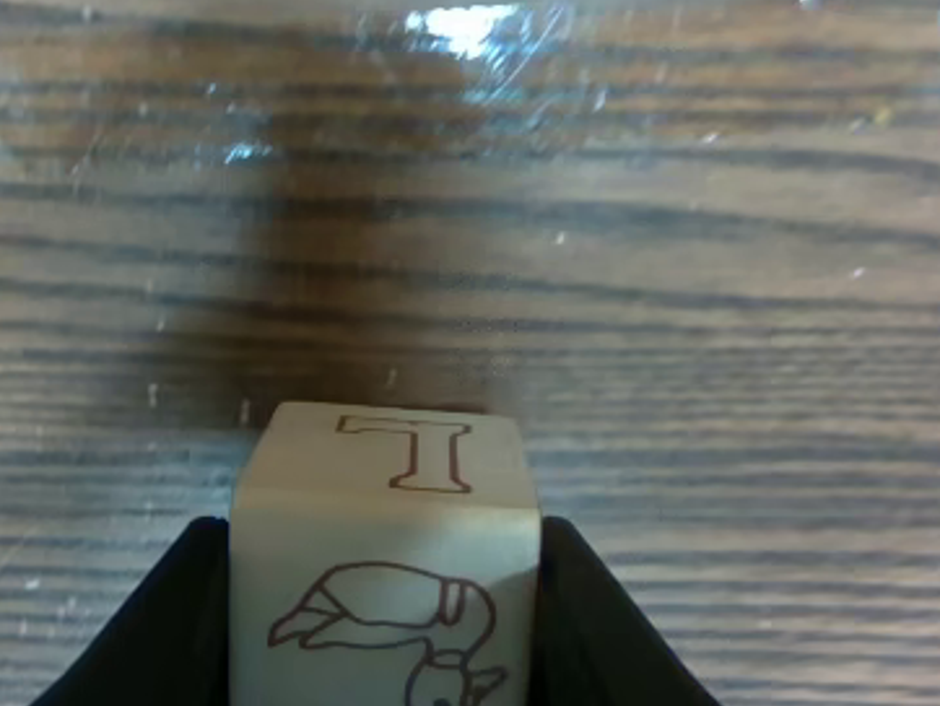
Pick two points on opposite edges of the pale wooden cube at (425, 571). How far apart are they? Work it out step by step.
True span ≈ 2.9 cm
Edge pixels: (231, 568), (535, 574)
Span in pixels = √((535 - 231)² + (574 - 568)²) = 304 px
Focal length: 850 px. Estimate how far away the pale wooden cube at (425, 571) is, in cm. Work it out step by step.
Depth = focal length × true span / span in pixels = 850 × 2.9 / 304 = 8.1 cm
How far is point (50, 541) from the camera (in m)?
0.12
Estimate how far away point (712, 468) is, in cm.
11.9
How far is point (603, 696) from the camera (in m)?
0.06
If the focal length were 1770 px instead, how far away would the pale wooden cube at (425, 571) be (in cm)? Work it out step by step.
Depth = focal length × true span / span in pixels = 1770 × 2.9 / 304 = 16.9 cm
